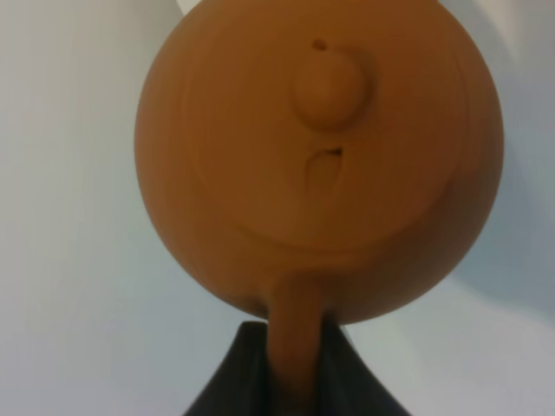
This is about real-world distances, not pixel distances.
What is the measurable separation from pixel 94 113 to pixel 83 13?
0.051m

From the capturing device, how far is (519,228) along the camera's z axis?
0.660ft

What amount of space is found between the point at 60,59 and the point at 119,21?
3.7 centimetres

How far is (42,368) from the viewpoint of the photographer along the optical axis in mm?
328

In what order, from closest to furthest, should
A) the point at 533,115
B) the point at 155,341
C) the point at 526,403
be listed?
the point at 533,115 → the point at 526,403 → the point at 155,341

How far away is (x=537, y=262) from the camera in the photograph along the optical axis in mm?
201

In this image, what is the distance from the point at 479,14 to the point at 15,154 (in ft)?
0.792

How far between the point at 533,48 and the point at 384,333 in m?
0.178

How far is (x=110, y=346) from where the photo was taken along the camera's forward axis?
0.325 meters

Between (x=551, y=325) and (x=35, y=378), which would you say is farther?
(x=35, y=378)

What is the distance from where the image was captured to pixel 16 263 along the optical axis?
30.8cm

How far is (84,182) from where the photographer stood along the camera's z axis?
29.9cm

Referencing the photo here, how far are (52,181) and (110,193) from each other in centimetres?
3.2

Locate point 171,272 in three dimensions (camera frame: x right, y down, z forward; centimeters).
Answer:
(-6.2, 3.9, 31.1)

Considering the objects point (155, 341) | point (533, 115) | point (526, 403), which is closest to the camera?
point (533, 115)

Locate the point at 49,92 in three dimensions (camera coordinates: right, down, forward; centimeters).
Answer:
(-12.1, -6.1, 28.4)

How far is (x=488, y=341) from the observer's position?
0.239 meters

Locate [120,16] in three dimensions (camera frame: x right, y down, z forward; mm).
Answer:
(-82, -100, 278)

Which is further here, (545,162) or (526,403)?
(526,403)

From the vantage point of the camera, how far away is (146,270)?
0.311 metres

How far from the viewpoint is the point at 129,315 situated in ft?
1.048

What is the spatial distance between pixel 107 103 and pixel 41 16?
0.052 metres

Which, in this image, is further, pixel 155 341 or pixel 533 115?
pixel 155 341
